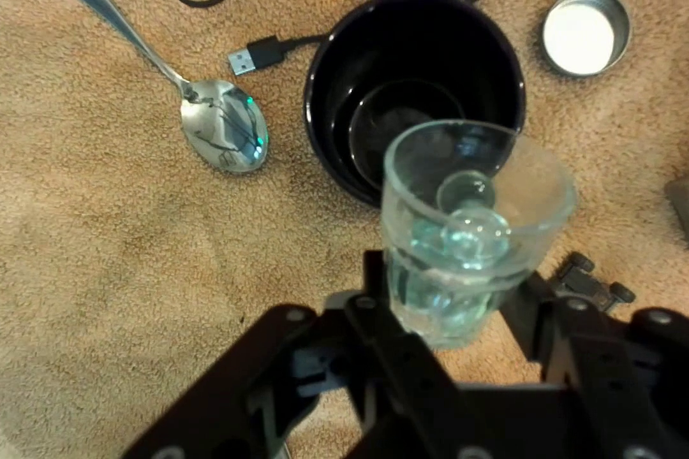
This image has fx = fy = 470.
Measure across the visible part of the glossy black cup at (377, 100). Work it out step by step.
True size ~ 8.1 cm
Endpoints: (309, 138), (502, 33)
Apparent size = sqrt((502 - 309)**2 + (138 - 33)**2) = 220 px
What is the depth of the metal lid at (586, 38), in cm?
23.2
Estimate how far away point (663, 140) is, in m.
0.252
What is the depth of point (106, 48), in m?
0.275
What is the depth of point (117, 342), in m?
0.291
